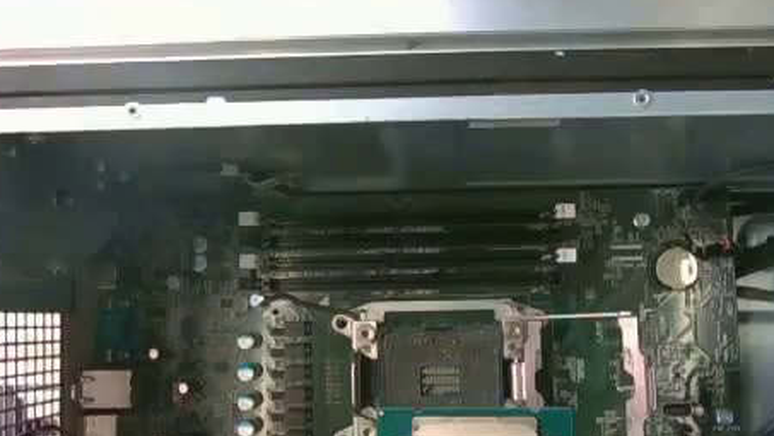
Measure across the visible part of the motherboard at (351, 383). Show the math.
Real span ≈ 28.4 cm
Edges: (131, 382), (736, 386)
Span in the image = √((736 - 131)² + (386 - 382)²) = 605 px
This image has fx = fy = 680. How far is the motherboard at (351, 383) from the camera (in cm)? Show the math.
Depth = focal length × real span / span in the image = 680 × 28.4 / 605 = 31.9 cm
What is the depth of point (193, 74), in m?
0.184
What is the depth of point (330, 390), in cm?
32.5
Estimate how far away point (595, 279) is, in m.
0.327
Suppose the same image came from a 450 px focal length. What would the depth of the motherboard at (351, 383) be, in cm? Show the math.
Depth = focal length × real span / span in the image = 450 × 28.4 / 605 = 21.1 cm
